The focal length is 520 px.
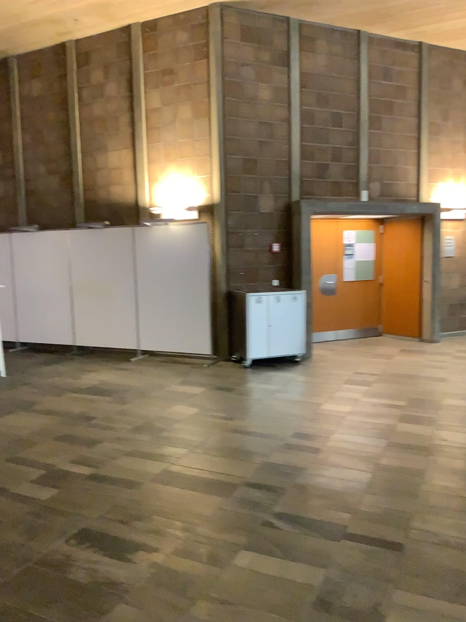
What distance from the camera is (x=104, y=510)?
308 centimetres

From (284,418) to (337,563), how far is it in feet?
7.32

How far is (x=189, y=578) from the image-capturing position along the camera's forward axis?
7.92ft

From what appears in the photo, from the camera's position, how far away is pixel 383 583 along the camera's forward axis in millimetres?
2346

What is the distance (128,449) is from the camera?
4.03m

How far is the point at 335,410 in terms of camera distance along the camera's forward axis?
488 cm

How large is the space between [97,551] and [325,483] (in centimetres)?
148

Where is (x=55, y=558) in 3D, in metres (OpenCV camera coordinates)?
(-0.89, 1.25, 2.60)

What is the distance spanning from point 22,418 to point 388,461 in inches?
131

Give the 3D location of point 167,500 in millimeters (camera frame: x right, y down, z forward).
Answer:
(-407, 1171, 3180)

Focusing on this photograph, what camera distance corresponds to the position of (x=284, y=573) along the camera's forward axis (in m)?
2.44

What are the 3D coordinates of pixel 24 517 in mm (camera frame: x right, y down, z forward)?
(-1220, 1211, 3020)

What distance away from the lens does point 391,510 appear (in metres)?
3.00

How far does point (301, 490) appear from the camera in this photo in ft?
10.7

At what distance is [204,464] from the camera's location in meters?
3.72
